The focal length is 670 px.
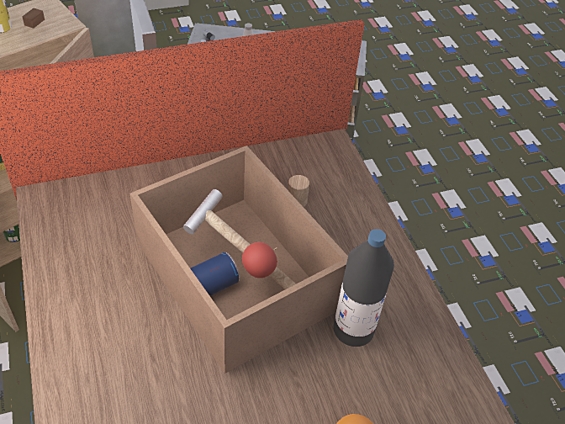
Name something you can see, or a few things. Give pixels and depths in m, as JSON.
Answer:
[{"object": "bottle", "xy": [363, 290], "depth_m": 1.275}, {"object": "hammer", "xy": [226, 231], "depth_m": 1.427}, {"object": "can", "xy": [217, 272], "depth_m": 1.439}, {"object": "cylinder", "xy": [299, 188], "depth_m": 1.626}]

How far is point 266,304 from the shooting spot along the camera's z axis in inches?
50.21

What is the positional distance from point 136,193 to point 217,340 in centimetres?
37.3

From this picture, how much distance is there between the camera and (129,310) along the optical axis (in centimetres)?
144.5

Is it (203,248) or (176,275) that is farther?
(203,248)

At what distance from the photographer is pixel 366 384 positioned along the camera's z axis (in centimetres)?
136.5

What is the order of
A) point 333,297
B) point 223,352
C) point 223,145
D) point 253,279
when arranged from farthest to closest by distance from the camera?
point 223,145 > point 253,279 > point 333,297 > point 223,352

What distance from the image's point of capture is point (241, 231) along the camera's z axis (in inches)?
63.43

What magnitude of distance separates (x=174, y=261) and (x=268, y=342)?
256mm

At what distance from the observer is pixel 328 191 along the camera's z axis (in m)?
1.723

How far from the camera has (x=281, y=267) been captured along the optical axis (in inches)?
60.84

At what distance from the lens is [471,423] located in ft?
4.340

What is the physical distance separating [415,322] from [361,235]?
0.260 m

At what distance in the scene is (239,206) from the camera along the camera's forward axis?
1.666m

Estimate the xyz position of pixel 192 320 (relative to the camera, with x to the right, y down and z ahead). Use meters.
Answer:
(-0.191, 0.229, 1.416)

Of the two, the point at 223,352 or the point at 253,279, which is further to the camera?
the point at 253,279

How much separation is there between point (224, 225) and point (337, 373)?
0.384 m

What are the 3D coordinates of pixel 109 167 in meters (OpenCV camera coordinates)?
(-0.450, -0.115, 1.733)
